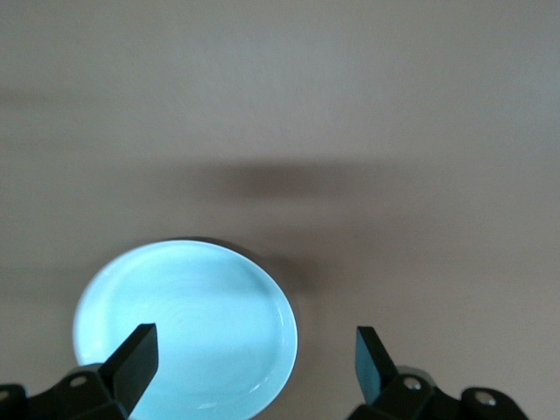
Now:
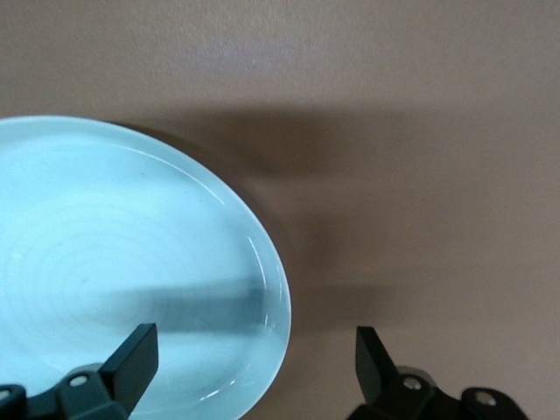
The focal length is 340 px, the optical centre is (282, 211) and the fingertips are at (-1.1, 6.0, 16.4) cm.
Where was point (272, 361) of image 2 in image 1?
[288, 363]
